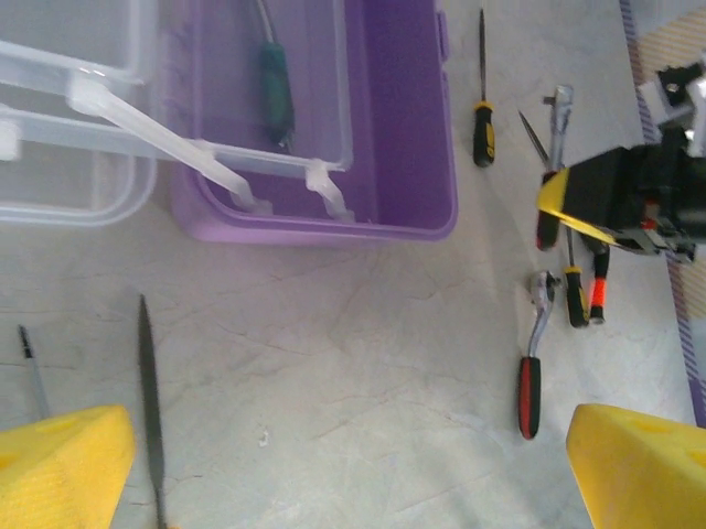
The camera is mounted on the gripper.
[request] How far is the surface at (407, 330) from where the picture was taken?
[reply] 31.2 cm
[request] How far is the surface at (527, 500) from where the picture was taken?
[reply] 35.7 cm
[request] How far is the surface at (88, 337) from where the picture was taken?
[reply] 20.5 cm
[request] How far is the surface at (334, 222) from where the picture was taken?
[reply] 20.4 cm
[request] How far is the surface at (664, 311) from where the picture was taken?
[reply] 55.4 cm
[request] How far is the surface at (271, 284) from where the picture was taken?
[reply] 26.0 cm
